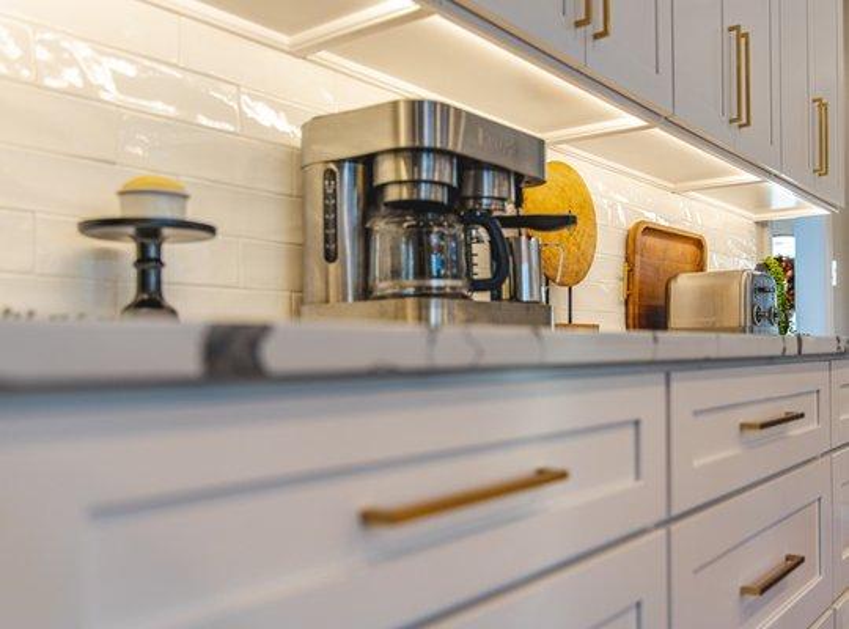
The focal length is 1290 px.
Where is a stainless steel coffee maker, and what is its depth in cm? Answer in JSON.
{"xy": [415, 214], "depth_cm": 188.5}
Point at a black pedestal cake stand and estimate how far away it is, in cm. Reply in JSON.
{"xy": [148, 253], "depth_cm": 167.0}
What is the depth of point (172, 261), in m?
1.80
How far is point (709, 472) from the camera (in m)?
1.74
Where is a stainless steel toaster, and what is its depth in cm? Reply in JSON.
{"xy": [724, 302], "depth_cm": 278.3}
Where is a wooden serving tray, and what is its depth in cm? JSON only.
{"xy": [657, 269], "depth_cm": 294.1}
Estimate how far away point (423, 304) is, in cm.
178.1
